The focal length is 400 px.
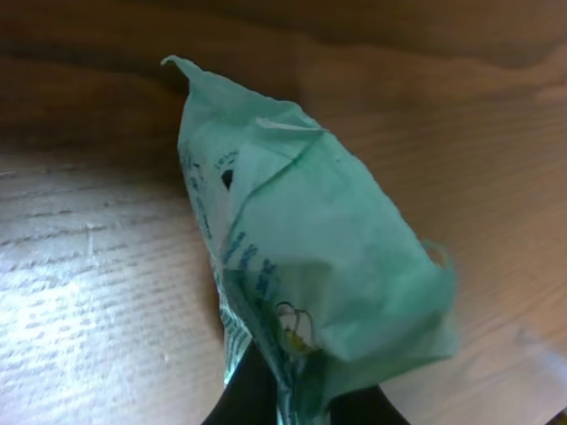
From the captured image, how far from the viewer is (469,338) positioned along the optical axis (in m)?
0.266

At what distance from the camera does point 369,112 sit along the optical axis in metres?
0.138

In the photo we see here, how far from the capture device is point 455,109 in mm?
162

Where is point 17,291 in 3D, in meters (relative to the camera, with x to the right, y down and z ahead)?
(-0.066, 0.020, 0.100)

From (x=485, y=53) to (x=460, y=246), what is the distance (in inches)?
3.85

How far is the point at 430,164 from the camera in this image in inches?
6.60

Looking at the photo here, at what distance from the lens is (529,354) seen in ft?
1.179

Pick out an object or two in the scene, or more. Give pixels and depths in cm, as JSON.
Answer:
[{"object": "crumpled pale green packet", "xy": [308, 228], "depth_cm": 8.0}]

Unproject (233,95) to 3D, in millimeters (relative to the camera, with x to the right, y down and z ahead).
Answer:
(-12, -29, 100)

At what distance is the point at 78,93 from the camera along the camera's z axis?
0.090 meters

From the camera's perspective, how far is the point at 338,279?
0.249 ft

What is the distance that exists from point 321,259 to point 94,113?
62 millimetres

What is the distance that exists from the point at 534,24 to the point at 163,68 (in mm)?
159

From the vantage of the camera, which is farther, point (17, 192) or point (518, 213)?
point (518, 213)

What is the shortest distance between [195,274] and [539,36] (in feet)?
0.580

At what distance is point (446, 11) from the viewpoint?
0.453 feet

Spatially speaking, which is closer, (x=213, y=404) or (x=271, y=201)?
(x=271, y=201)
